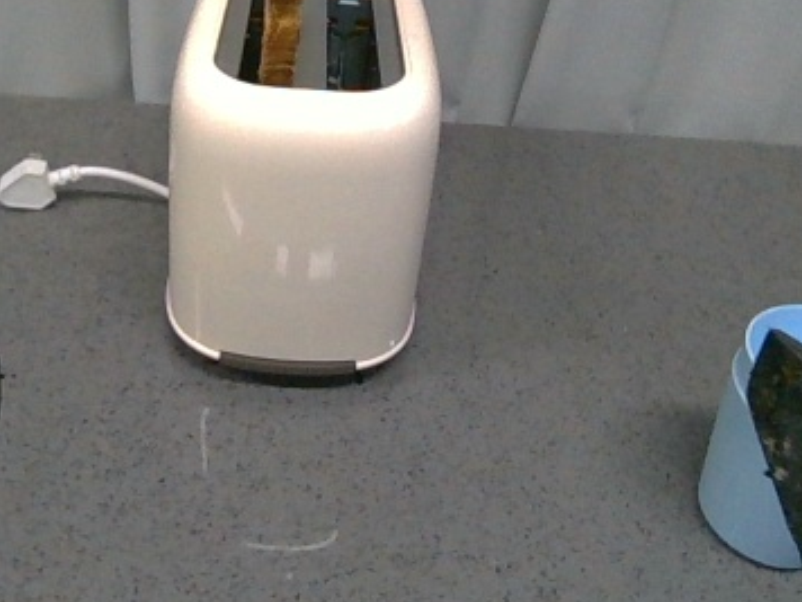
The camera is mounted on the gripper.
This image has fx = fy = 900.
**Question:** You're looking through the wrist camera. How would you move to aim straight at the cup at <740, 501>? Use metres. Number only. Use signs: + is left and up.
**Answer:** -0.192, -0.245

**Question:** depth of the cup at <740, 501>
Use metres. Number only.
**Answer:** 0.394

